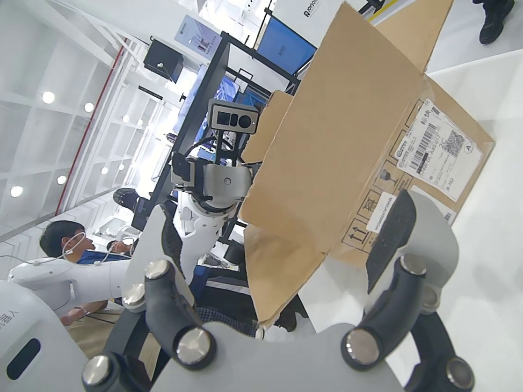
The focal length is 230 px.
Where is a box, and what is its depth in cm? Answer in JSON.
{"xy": [367, 128], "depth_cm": 24.1}
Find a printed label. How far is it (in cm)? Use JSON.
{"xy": [433, 152], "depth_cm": 26.9}
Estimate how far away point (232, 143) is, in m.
0.340
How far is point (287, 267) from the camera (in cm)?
30.2
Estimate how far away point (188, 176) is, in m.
0.242
